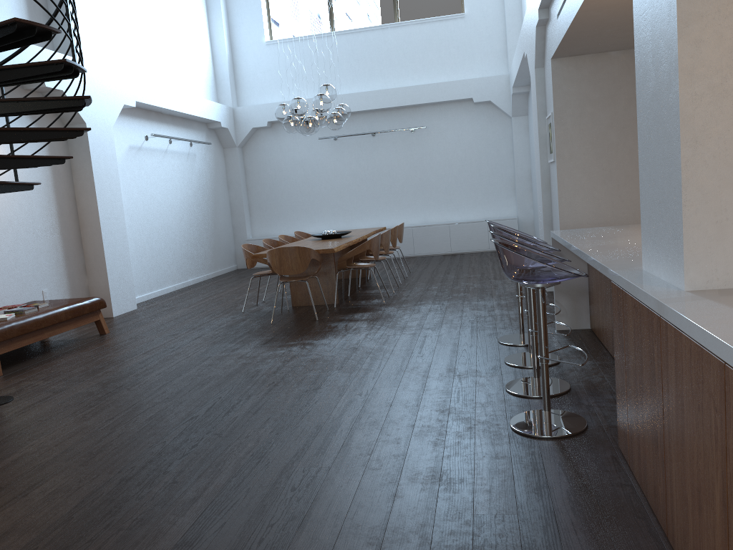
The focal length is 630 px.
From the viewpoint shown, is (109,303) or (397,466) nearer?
(397,466)

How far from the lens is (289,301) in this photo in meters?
8.42

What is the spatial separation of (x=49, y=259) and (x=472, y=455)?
21.3ft

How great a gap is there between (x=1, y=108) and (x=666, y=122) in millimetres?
4464

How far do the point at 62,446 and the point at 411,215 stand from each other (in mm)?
9995

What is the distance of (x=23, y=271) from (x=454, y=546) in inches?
261

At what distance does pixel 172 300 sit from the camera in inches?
377

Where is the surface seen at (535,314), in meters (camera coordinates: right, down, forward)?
(1.05, 0.24, 3.93)

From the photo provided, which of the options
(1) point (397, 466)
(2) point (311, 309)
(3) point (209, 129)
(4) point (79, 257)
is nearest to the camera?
(1) point (397, 466)

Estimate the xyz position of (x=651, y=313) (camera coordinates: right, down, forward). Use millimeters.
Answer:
(1010, 136, 2247)

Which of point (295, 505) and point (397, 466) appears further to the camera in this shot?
point (397, 466)

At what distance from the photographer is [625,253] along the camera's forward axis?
3441mm

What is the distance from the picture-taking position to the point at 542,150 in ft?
23.7

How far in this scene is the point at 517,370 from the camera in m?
4.42

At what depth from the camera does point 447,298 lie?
760 centimetres

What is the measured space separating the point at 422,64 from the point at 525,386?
9.92 metres

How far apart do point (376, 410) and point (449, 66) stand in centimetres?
1012

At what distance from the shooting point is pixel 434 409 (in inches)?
149

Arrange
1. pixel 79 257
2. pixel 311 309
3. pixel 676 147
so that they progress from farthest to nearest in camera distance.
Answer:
1. pixel 79 257
2. pixel 311 309
3. pixel 676 147

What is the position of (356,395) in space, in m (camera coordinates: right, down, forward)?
(-0.07, 0.80, 4.19)

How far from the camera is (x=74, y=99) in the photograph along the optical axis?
479cm

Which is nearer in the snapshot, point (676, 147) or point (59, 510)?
point (676, 147)

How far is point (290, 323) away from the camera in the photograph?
22.7 feet
